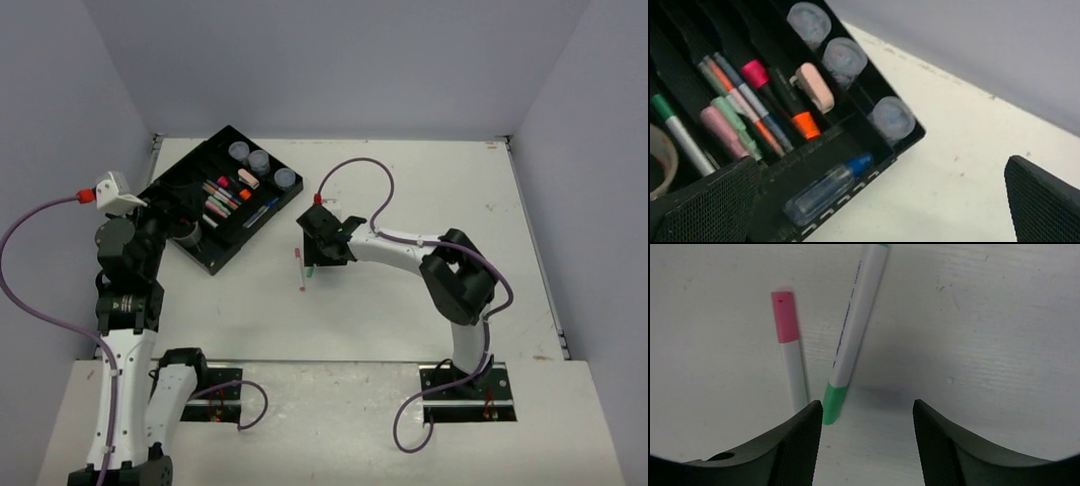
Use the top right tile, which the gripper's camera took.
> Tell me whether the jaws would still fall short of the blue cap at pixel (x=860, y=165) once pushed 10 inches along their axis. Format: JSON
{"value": false}
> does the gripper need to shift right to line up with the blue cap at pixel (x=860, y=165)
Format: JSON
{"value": false}
